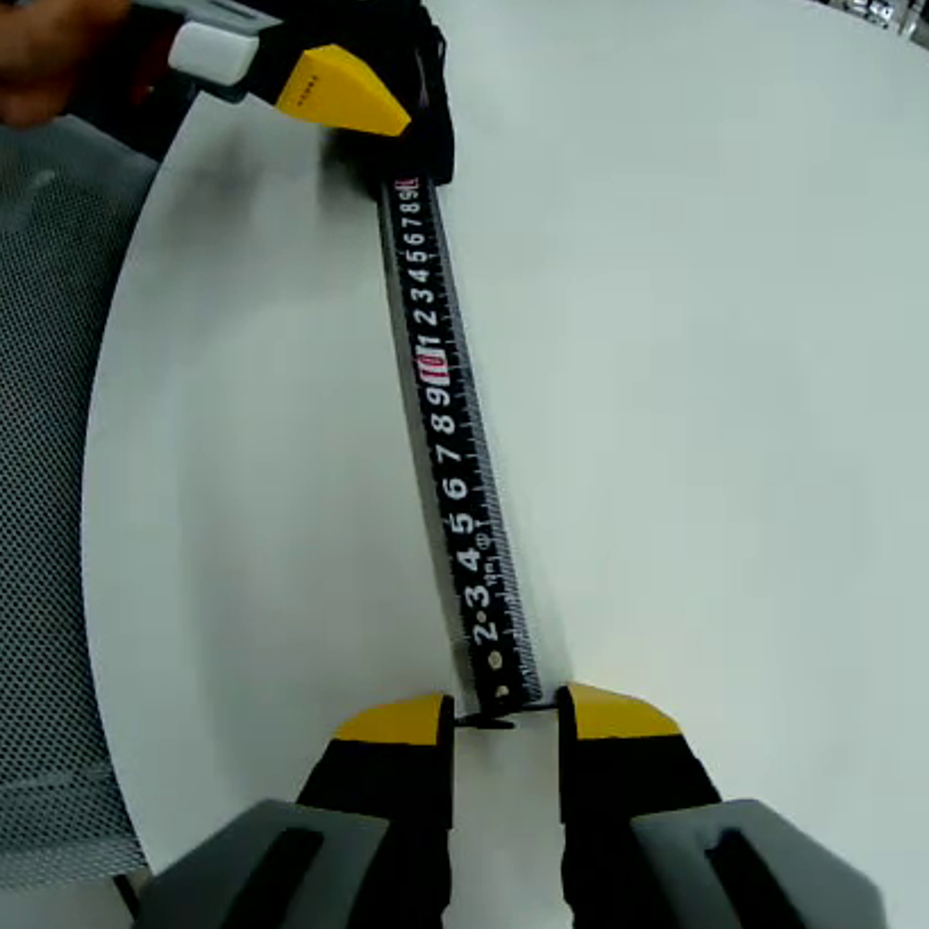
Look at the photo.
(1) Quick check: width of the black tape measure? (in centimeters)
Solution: 2 centimeters.
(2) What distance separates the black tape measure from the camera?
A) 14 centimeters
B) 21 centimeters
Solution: A) 14 centimeters
